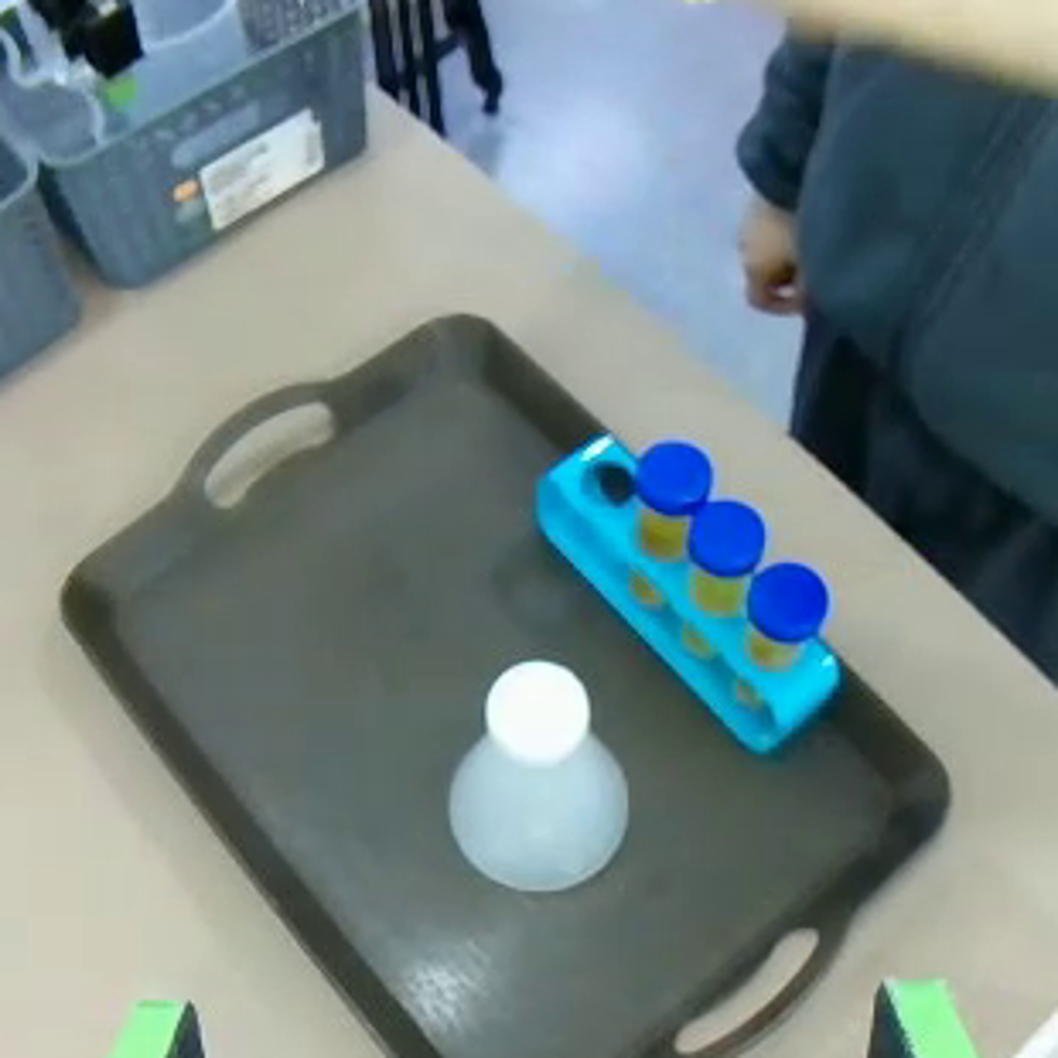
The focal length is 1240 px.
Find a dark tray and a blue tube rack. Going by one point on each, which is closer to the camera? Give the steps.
Dark tray: at (302, 643), depth ≈ 63.4 cm
Blue tube rack: at (766, 704), depth ≈ 56.1 cm
Comparison: 56.1 < 63.4
Answer: blue tube rack
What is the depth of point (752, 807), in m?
0.59
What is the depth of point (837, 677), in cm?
58.5
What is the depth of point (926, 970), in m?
0.56
